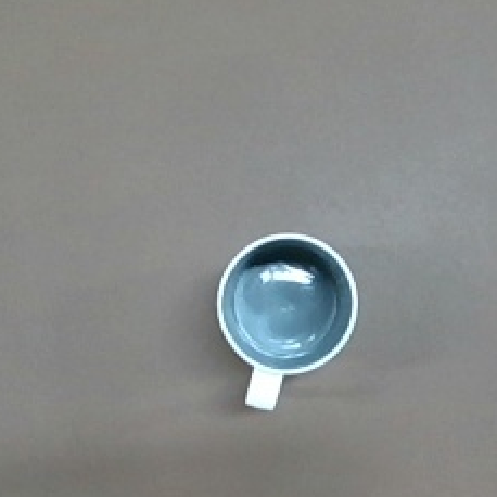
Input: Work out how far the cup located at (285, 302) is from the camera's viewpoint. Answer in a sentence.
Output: The depth of the cup located at (285, 302) is 529 millimeters.
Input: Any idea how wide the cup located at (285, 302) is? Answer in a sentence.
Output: The cup located at (285, 302) measures 83 millimeters across.
